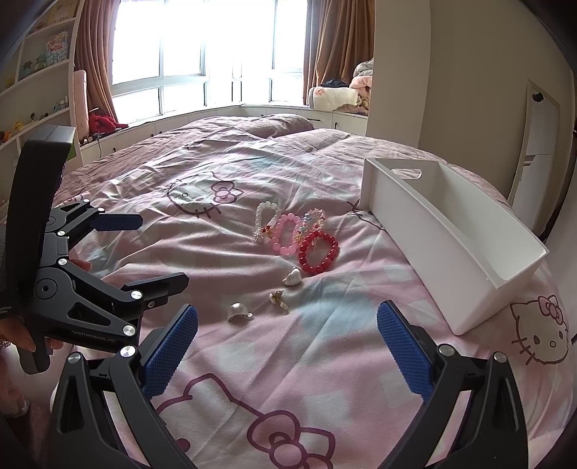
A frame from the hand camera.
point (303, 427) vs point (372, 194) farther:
Point (372, 194).
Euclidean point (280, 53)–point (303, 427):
3.146 metres.
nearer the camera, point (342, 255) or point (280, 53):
Point (342, 255).
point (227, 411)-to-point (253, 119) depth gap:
0.867 metres.
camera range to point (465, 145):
1.047 metres.
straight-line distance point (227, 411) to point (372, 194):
0.378 metres.
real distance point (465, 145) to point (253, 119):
1.393 metres.
